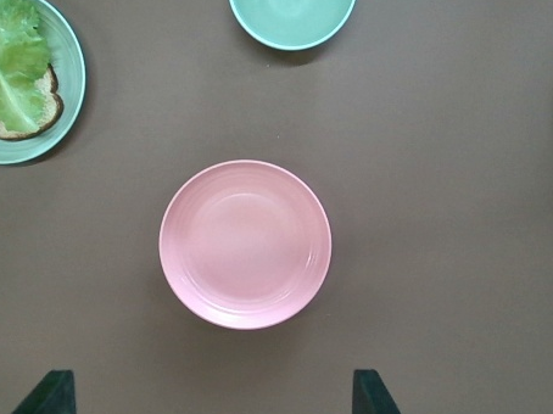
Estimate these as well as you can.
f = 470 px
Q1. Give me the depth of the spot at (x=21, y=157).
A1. 527 mm.

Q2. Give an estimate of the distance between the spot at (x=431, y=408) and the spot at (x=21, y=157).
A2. 581 mm.

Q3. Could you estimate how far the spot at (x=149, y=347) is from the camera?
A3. 576 mm.

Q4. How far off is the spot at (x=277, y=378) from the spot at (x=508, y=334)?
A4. 287 mm.

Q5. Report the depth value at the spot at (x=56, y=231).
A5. 556 mm.

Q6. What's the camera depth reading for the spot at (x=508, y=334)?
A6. 592 mm.

